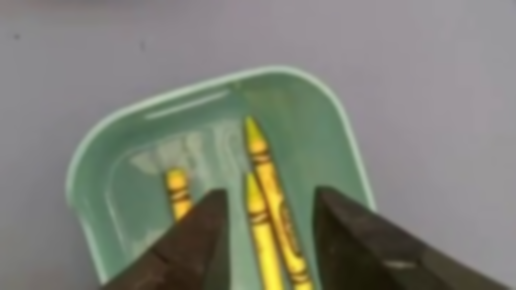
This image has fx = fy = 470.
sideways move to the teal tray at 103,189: left: 2.5 inches
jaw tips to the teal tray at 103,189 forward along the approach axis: 3.4 inches
